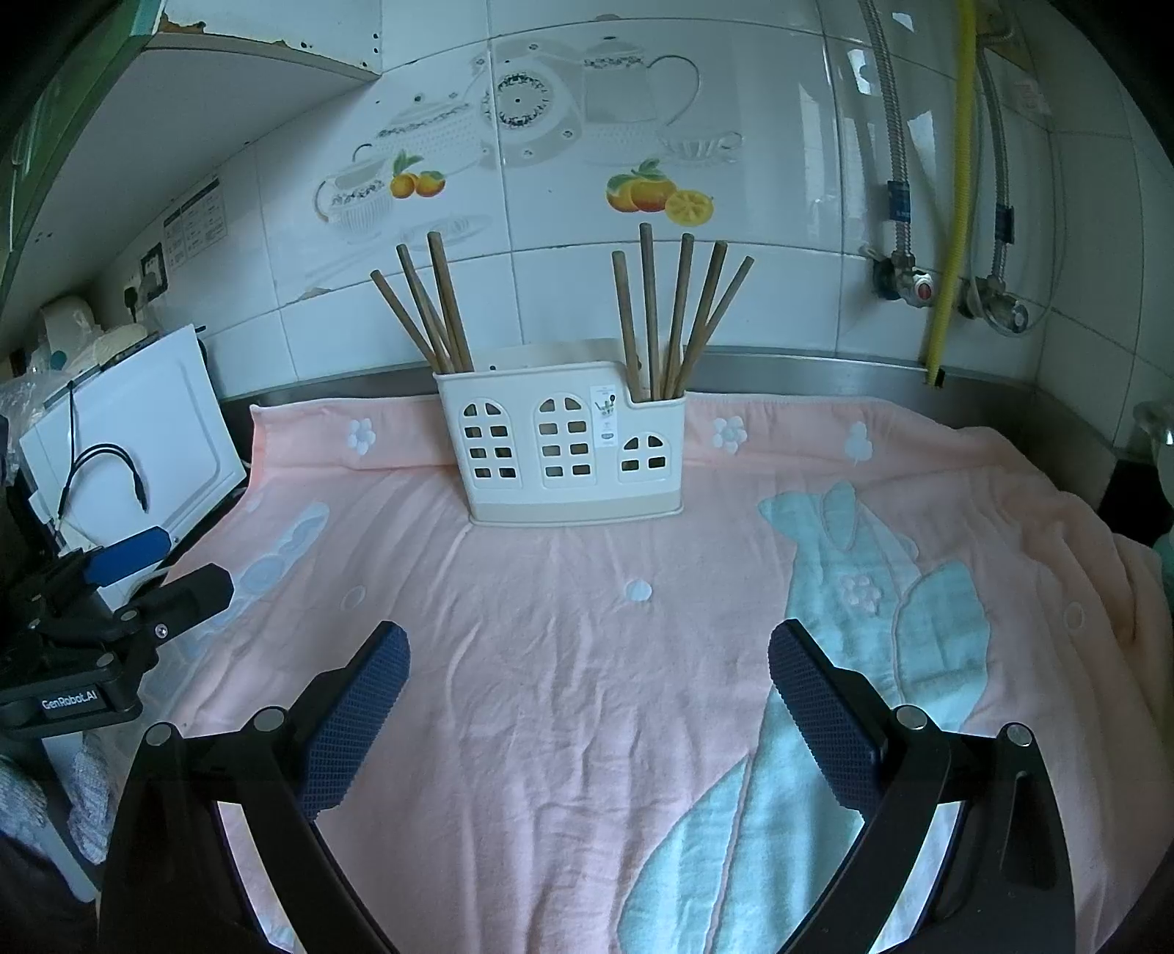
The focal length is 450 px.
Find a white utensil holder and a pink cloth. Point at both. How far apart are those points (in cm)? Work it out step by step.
White utensil holder: at (552, 442), depth ≈ 35.1 cm
Pink cloth: at (564, 717), depth ≈ 23.9 cm
Gap in the image plane ≈ 17.1 cm
Depth gap = 35.1 - 23.9 = 11.2 cm
Straight-line distance = √(gap in the image plane² + depth gap²) = √(17.1² + 11.2²) = 20.4 cm
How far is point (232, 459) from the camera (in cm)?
49.1
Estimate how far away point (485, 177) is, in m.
0.353
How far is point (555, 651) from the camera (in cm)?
28.1
